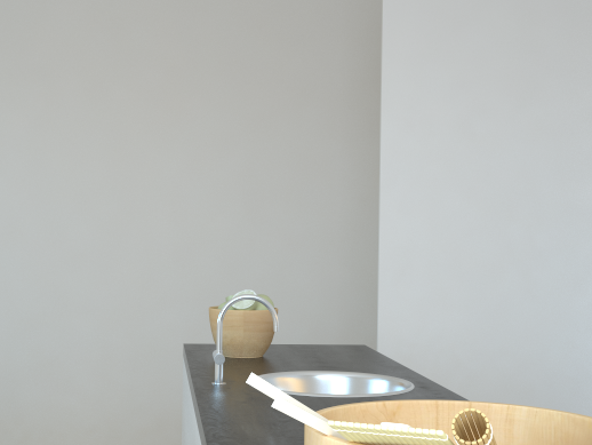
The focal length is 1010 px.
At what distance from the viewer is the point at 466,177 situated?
4.32 m

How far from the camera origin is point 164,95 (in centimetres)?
550

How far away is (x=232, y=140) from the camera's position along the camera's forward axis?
18.2 ft

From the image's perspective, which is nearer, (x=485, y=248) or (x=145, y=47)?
(x=485, y=248)

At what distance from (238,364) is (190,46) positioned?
10.1ft

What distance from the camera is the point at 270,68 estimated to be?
18.3 feet

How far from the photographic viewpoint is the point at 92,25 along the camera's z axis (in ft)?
17.9

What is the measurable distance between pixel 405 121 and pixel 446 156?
23 centimetres

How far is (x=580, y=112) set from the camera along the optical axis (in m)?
4.39

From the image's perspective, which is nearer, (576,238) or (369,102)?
(576,238)

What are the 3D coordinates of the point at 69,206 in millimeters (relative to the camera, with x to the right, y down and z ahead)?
(-1228, -87, 5424)

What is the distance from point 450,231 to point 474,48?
2.57 ft

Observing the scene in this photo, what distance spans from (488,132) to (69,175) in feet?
7.61

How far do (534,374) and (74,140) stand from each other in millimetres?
2692

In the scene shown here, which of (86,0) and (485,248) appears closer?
(485,248)

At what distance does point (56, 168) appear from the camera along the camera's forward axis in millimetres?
5418

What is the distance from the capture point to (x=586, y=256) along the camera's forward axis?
14.4 ft

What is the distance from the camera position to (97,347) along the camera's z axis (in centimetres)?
544

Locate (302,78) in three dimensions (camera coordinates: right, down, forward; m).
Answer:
(0.03, -0.80, 5.61)

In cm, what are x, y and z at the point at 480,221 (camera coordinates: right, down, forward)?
(78, 0, 433)

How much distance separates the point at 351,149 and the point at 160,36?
1.22 m
